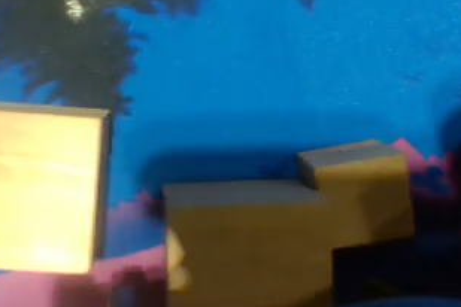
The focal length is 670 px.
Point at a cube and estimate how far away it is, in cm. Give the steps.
Pixel: (20, 164)
Endpoints: (13, 268), (23, 105)
Span in the image = sqrt((23 - 13)^2 + (268 - 105)^2) = 163 px
Physical span: about 5.0 cm
Depth = focal length * physical span / span in the image = 670 * 5.0 / 163 = 20.6 cm
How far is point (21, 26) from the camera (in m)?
0.247
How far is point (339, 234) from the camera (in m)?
0.224
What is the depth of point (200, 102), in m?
0.250
